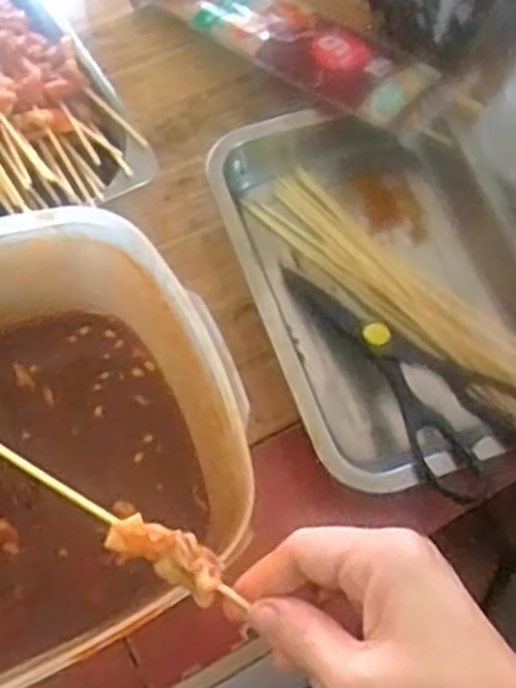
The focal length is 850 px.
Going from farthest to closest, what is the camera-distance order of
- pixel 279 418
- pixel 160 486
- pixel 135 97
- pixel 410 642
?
pixel 135 97, pixel 279 418, pixel 160 486, pixel 410 642

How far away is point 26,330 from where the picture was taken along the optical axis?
53.5 cm

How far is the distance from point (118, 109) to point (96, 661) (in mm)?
344

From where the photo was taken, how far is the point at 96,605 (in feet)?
1.599

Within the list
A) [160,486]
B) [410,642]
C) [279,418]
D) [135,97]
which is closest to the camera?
[410,642]

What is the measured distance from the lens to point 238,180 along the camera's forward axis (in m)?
0.583

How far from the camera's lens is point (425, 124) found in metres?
0.593

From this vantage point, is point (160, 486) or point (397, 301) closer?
point (160, 486)

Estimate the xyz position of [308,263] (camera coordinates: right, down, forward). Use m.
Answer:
(0.034, -0.056, 0.586)

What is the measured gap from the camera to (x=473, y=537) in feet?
3.577

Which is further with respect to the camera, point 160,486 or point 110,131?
point 110,131

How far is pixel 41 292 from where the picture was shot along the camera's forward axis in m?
0.495

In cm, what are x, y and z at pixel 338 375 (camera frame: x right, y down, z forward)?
(5.3, 2.0, 56.8)

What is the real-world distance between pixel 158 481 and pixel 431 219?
275 mm

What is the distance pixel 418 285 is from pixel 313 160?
0.121 metres

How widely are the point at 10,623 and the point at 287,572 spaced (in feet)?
0.659

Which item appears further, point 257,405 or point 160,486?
point 257,405

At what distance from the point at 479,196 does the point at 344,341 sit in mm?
140

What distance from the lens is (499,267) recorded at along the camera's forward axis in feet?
1.933

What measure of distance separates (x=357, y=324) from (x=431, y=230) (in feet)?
0.344

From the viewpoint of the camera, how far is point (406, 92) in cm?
57.3

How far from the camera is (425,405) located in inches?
20.51

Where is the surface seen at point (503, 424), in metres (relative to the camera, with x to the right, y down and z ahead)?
(0.143, 0.046, 0.511)
